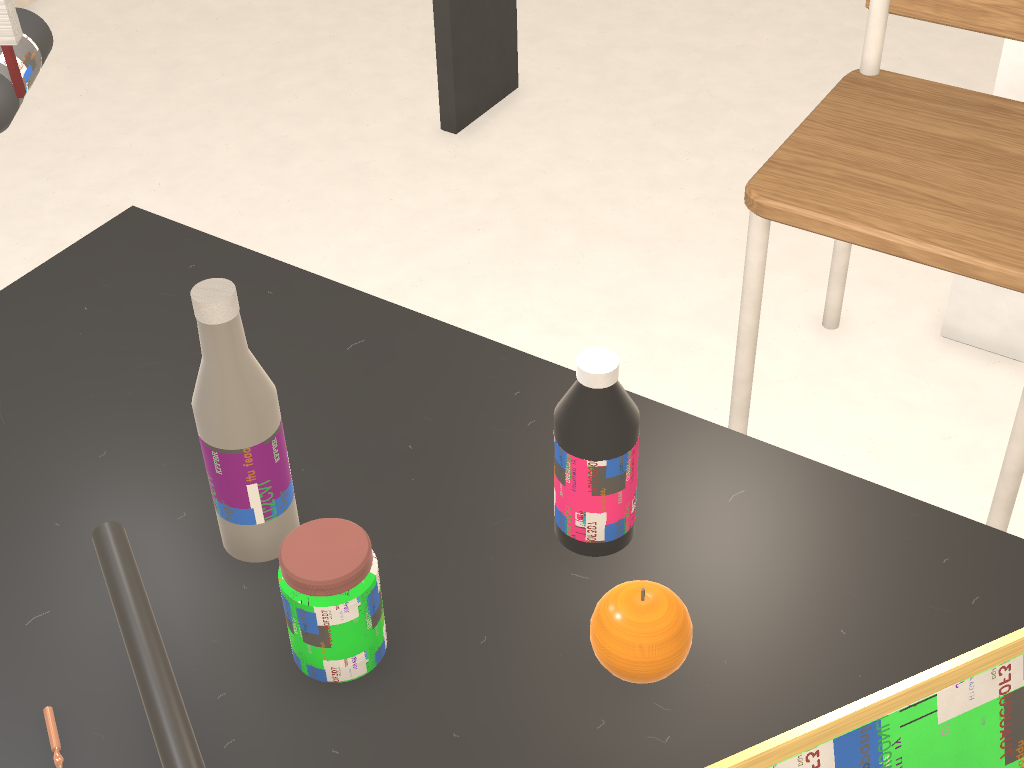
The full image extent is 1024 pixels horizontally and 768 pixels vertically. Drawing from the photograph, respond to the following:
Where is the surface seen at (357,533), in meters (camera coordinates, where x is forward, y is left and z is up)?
(0.917, 0.103, -0.100)

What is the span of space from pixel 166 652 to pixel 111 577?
0.081 metres

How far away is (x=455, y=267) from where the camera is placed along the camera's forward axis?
8.018 ft

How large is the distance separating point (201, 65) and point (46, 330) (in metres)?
1.947

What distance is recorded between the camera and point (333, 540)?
2.994 feet

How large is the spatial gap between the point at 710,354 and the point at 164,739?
1.478m

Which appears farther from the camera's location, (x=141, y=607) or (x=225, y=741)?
(x=141, y=607)

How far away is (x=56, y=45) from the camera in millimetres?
3183

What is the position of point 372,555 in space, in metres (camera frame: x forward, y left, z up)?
(0.914, 0.093, -0.114)

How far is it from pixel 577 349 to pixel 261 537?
1274 millimetres

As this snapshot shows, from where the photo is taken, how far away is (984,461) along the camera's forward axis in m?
2.022

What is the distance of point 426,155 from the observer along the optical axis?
2752mm

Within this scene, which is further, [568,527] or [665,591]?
[568,527]

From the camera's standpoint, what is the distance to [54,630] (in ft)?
3.260

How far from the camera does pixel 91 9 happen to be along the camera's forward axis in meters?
3.333

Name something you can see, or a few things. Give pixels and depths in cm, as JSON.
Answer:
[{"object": "bottle", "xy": [595, 459], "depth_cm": 97.4}]

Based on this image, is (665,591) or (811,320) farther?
(811,320)

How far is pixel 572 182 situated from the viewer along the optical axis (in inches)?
104.65
